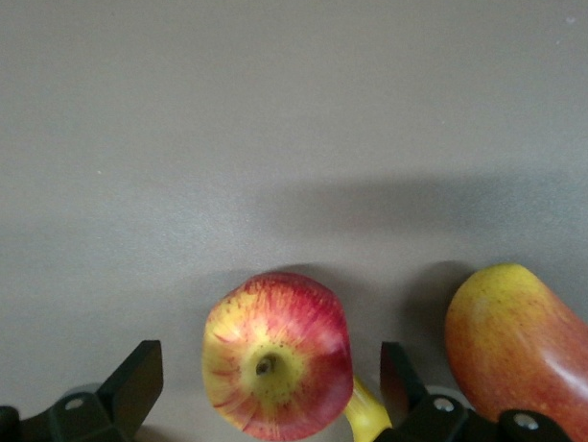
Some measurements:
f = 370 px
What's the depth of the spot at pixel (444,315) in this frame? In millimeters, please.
The spot at pixel (444,315) sits about 203 millimeters away.
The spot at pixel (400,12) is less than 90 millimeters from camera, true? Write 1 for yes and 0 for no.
0
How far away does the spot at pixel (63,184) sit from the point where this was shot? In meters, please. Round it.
About 0.22 meters.
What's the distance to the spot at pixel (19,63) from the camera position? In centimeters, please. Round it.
Around 23 centimeters.
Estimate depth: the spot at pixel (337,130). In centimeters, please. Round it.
I'd estimate 21 centimeters.
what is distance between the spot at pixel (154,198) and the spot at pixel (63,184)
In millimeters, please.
~59 millimeters
